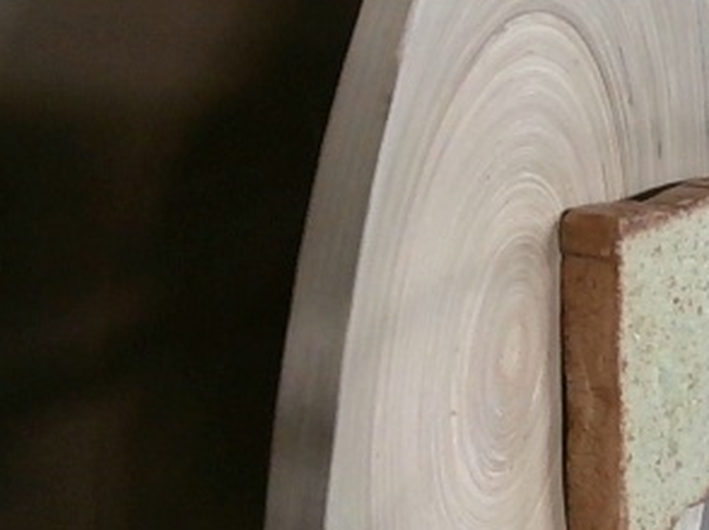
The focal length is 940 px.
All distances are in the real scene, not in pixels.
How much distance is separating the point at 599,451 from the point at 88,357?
17.2 cm

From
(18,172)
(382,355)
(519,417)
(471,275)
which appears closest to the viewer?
(18,172)

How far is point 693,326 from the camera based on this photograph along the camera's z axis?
0.290 m

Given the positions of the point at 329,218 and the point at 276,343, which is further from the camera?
the point at 276,343

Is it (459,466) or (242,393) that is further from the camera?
(459,466)

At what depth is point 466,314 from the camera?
0.736ft

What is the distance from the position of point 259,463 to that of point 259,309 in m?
0.032

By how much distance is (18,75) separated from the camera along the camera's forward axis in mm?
139

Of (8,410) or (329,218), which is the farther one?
(8,410)

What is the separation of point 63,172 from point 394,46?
2.26 inches

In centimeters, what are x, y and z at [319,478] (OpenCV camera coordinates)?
(-0.4, 2.5, 11.2)

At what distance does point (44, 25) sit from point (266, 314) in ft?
0.242

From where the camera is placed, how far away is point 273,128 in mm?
188

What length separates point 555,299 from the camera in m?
0.267

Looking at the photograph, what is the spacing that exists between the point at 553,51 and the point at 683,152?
0.326ft

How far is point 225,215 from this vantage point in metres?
0.178

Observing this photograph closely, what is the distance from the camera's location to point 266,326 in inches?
7.54

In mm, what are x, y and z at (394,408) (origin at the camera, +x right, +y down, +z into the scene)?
(8, 29, 193)

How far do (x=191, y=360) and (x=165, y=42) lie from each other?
57 millimetres

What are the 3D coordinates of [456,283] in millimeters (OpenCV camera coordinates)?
(24, 4, 217)

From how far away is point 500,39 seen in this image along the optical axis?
213 millimetres

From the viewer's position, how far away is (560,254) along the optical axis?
0.264 meters

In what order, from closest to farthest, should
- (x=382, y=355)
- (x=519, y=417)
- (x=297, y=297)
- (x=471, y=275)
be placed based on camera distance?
(x=297, y=297) < (x=382, y=355) < (x=471, y=275) < (x=519, y=417)
